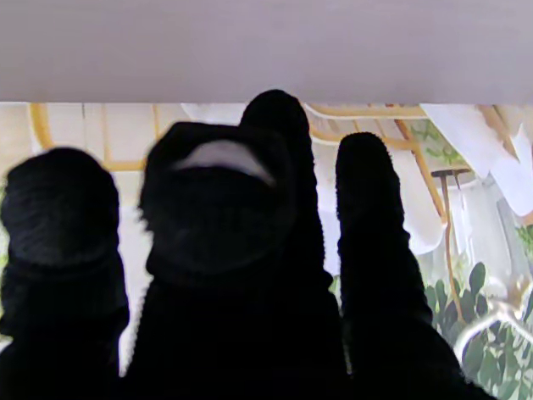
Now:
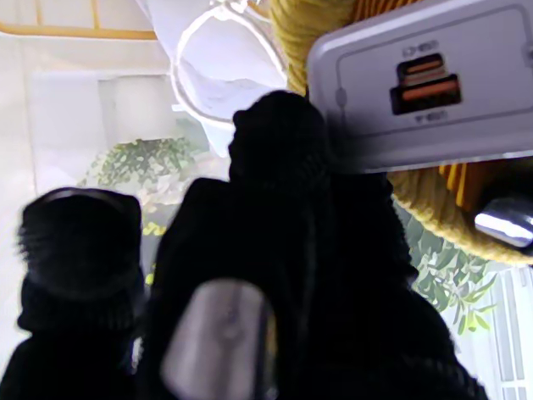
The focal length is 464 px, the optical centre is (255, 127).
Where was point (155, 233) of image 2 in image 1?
hidden
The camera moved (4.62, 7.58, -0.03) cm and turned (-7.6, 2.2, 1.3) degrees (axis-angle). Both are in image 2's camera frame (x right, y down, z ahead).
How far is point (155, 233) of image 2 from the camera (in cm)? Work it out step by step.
Match in image 1: hidden, so can't triangulate
Estimated depth ≈ 46.8 cm
